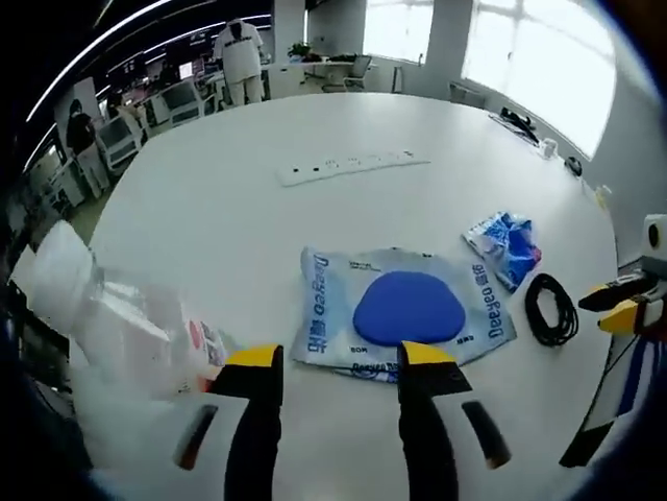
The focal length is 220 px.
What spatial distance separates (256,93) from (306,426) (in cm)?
281.3

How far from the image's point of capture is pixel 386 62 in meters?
2.646

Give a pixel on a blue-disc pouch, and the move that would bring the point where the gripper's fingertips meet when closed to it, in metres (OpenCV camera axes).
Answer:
[401, 310], offset (0.059, 0.006, 0.065)

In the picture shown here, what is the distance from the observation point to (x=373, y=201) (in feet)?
0.983

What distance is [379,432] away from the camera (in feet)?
0.427

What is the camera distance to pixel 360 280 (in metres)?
0.206

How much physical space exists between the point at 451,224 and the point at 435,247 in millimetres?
59

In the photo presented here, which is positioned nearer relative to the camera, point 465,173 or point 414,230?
point 414,230

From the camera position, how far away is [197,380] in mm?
70

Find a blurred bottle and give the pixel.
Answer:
[125, 329]

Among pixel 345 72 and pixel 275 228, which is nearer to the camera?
pixel 275 228

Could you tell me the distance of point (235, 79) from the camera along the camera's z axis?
1626 millimetres

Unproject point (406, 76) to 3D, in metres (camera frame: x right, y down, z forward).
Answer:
(0.458, -1.170, 1.115)

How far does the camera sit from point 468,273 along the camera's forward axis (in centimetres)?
21.6

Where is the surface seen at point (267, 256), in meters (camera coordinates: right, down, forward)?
(-0.080, 0.009, 0.234)

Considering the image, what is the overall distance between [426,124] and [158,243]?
2.343ft

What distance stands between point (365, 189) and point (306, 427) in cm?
30.2

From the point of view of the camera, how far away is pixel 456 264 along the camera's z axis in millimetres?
224

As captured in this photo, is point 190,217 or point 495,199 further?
point 495,199
